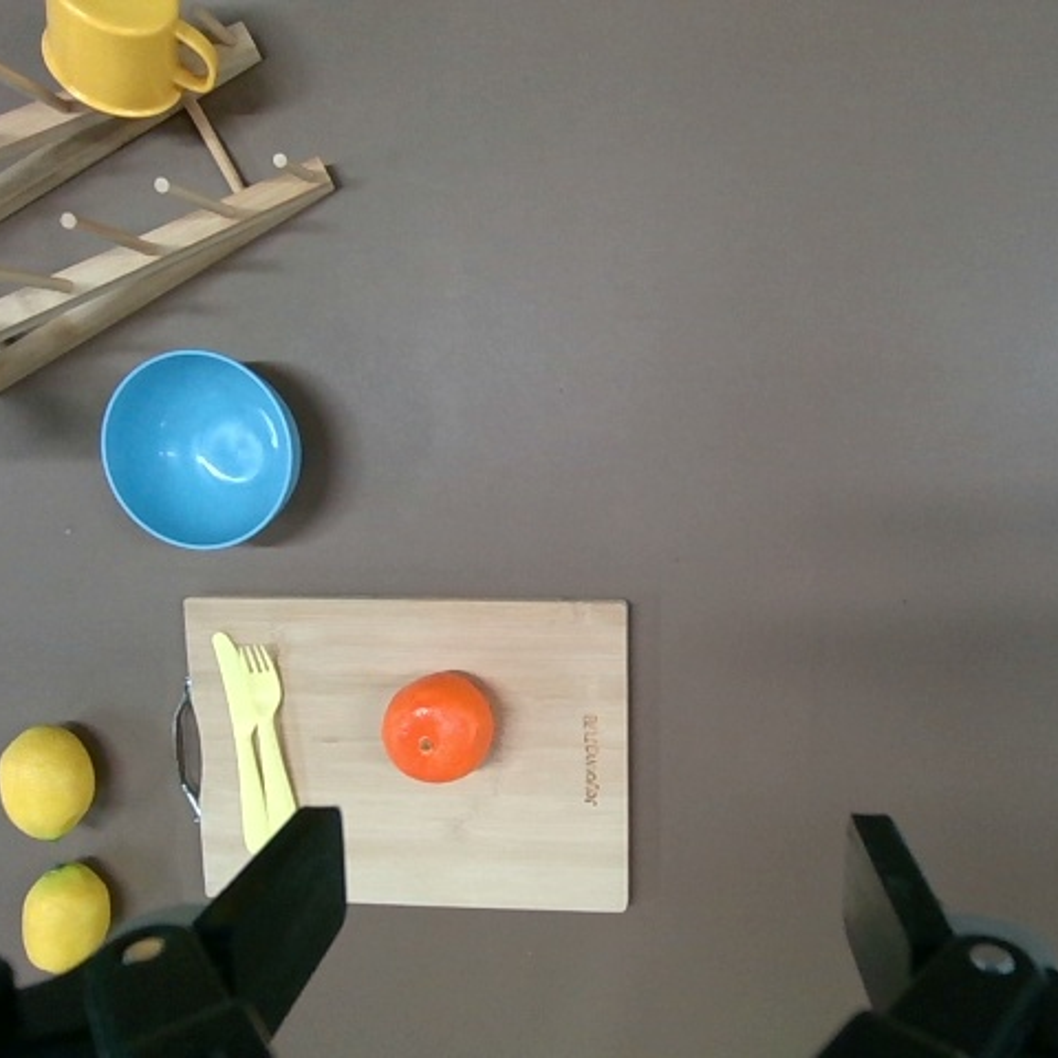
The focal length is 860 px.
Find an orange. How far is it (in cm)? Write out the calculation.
Location: (439, 726)
Opposite edges: (388, 754), (489, 703)
Span in pixels = √((489 - 388)² + (754 - 703)²) = 113 px
Real span ≈ 7.4 cm
Distance = focal length × real span / span in pixels = 860 × 7.4 / 113 = 56.3 cm
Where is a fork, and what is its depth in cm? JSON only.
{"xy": [263, 684], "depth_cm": 63.2}
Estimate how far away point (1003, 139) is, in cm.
57.7
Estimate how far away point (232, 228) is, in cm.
57.8
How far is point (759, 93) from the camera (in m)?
0.580
